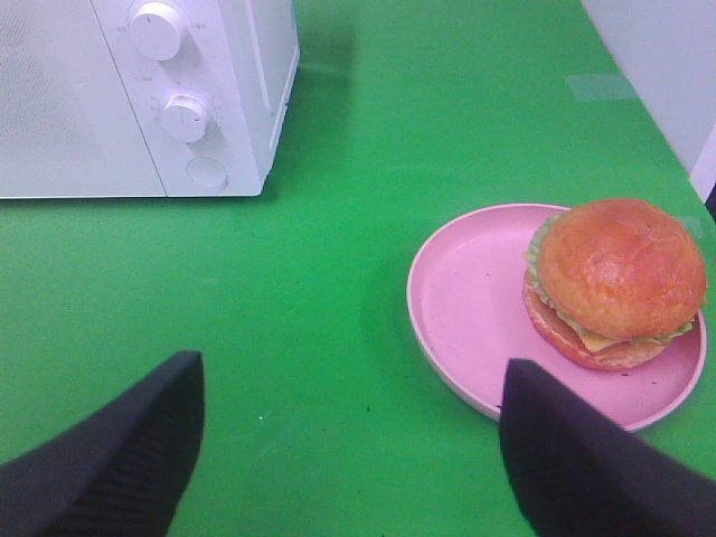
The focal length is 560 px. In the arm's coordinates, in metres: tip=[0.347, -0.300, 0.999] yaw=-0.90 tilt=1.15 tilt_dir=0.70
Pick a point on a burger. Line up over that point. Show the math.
Burger: pixel (618, 281)
Spot straight below the gripper: below the picture
Gap right in the picture ≈ 0.151 m
Gap up in the picture ≈ 0.160 m
Picture right, in the arm's axes = (cos(yaw), sin(yaw)) = (cos(-0.90), sin(-0.90)) = (0.622, -0.783)
Picture up, in the arm's axes = (-sin(yaw), cos(yaw)) = (0.783, 0.622)
Move = gap right × picture right + gap up × picture up = 0.151 × (0.622, -0.783) + 0.160 × (0.783, 0.622) = (0.219, -0.019) m
Goal = tip + move = (0.347, -0.300) + (0.219, -0.019) = (0.566, -0.319) m
Length of the move = √(0.219² + (-0.019)²) = 0.220 m
Lined up before the move (within 0.02 m)? 0.220 ≥ 0.02, so no
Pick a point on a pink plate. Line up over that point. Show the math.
Pink plate: pixel (470, 303)
Spot straight below the gripper: below the picture
Gap right in the picture ≈ 0.082 m
Gap up in the picture ≈ 0.219 m
Picture right, in the arm's axes = (cos(yaw), sin(yaw)) = (cos(-0.90), sin(-0.90)) = (0.622, -0.783)
Picture up, in the arm's axes = (-sin(yaw), cos(yaw)) = (0.783, 0.622)
Move = gap right × picture right + gap up × picture up = 0.082 × (0.622, -0.783) + 0.219 × (0.783, 0.622) = (0.222, 0.072) m
Goal = tip + move = (0.347, -0.300) + (0.222, 0.072) = (0.569, -0.228) m
Length of the move = √(0.222² + 0.072²) = 0.233 m
Lined up before the move (within 0.02 m)? 0.233 ≥ 0.02, so no
